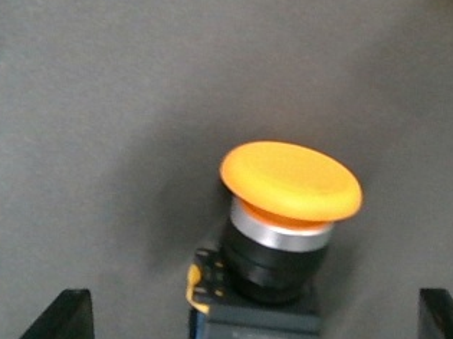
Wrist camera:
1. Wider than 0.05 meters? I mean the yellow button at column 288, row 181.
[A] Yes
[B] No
[B] No
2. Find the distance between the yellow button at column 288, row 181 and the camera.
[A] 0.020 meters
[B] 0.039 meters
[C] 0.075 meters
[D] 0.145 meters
[D] 0.145 meters
